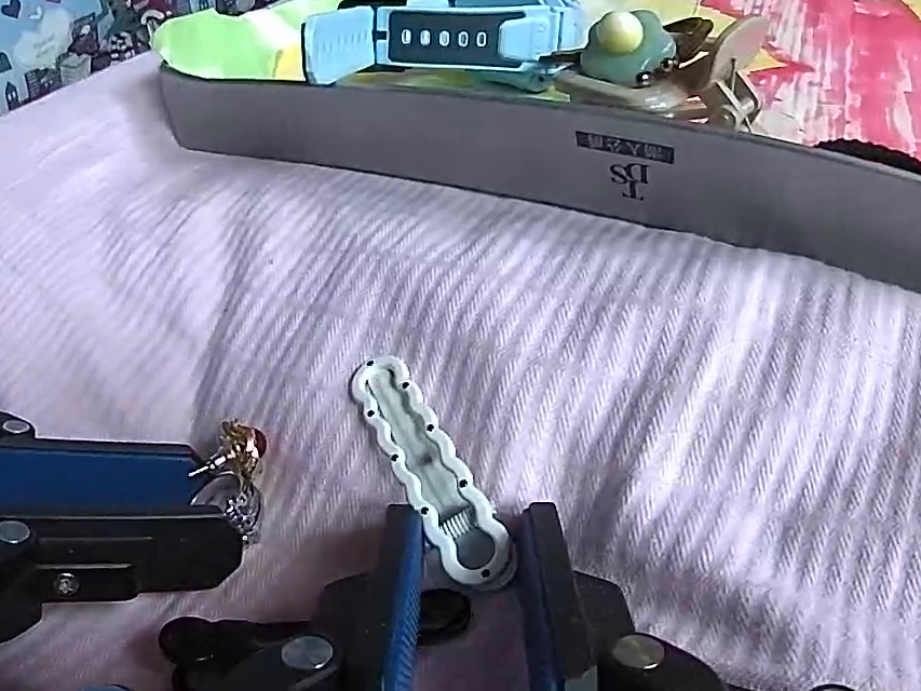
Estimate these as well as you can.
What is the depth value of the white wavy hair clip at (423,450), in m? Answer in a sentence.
The distance from the camera to the white wavy hair clip at (423,450) is 0.126 m.
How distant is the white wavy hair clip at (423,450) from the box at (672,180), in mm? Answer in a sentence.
As the crow flies, the box at (672,180) to the white wavy hair clip at (423,450) is 82 mm.
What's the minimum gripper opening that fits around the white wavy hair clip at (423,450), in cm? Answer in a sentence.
Measured across, the white wavy hair clip at (423,450) comes to 1.2 cm.
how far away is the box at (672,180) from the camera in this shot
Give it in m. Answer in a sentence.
The estimated depth of the box at (672,180) from the camera is 0.142 m.
